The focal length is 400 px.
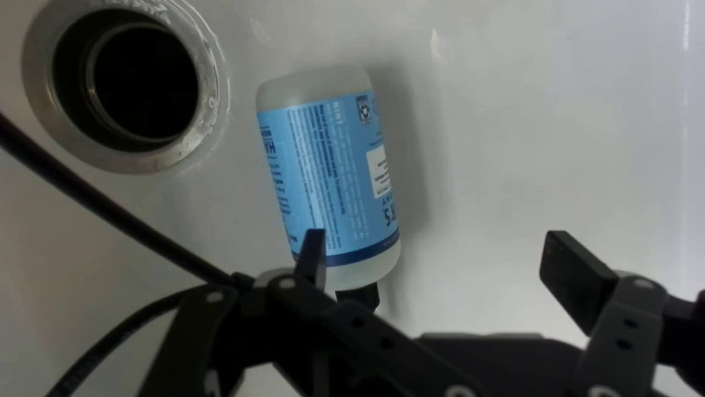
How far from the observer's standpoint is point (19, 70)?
0.246 meters

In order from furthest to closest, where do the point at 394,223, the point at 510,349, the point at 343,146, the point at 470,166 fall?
the point at 470,166 > the point at 394,223 > the point at 343,146 > the point at 510,349

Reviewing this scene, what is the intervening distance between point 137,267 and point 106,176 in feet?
0.218

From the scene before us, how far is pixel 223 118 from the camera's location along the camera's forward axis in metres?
0.262

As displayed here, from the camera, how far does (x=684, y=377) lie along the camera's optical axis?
114 mm

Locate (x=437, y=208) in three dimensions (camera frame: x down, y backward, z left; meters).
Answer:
(0.005, -0.284, -0.058)

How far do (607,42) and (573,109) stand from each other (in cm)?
4.5

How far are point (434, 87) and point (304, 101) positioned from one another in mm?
102

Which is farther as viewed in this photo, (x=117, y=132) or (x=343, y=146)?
(x=117, y=132)

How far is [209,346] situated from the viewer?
0.089m

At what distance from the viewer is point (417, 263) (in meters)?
0.294

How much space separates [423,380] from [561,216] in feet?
0.847

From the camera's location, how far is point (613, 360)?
0.078m

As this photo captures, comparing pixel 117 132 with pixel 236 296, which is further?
pixel 117 132

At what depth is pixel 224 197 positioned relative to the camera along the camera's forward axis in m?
0.275

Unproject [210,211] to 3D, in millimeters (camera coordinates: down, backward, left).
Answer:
(8, -278, 99)

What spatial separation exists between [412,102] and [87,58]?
0.213 meters

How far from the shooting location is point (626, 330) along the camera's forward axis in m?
0.089

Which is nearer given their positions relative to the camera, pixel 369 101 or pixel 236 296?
pixel 236 296

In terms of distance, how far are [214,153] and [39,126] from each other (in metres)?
0.110

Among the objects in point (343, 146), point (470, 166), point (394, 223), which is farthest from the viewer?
point (470, 166)

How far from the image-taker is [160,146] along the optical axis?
0.275 meters

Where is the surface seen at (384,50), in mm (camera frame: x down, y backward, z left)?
(-94, -254, -19)
